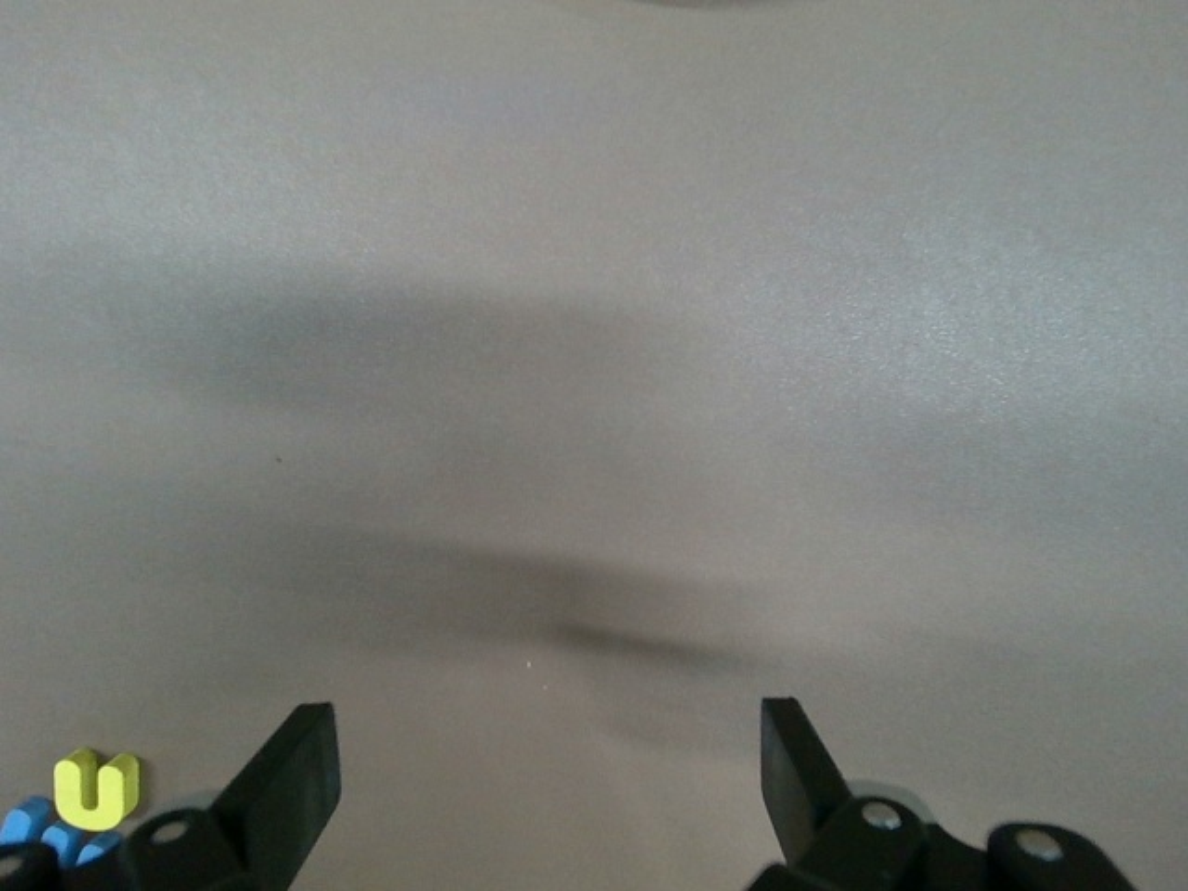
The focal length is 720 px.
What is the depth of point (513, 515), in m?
0.216
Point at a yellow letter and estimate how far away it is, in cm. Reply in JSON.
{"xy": [93, 799], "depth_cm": 23.6}
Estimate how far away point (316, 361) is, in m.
0.213
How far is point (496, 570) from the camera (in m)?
0.220
